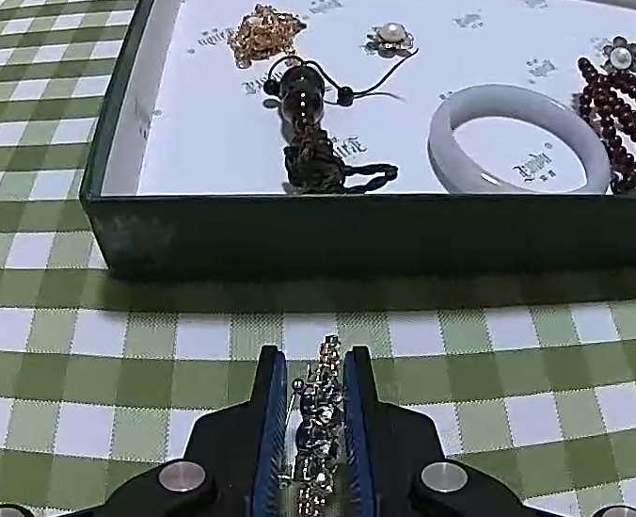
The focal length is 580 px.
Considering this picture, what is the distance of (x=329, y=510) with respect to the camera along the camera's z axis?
125mm

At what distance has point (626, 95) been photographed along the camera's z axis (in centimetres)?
23.0

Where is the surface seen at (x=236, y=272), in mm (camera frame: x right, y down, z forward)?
(-23, 4, 161)

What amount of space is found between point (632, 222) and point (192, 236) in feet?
0.41

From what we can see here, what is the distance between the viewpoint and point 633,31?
0.933 feet

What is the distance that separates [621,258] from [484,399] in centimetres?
7.0

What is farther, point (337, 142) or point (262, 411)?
point (337, 142)

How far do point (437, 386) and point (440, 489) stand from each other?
0.244ft

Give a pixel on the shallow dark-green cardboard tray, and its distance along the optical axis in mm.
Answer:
[486, 237], 154 mm

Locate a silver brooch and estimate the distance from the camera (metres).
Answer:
[320,444], 0.120 metres

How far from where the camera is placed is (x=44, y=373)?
0.463ft

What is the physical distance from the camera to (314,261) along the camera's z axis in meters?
0.16

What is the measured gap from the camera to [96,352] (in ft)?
0.48

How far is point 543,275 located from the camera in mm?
173

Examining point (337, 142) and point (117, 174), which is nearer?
point (117, 174)

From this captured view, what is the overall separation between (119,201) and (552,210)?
4.36 inches

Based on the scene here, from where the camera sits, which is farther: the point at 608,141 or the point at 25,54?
the point at 25,54

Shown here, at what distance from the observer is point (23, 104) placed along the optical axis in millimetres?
210

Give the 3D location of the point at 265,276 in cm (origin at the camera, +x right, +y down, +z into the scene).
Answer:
(-1.5, 0.5, 16.3)
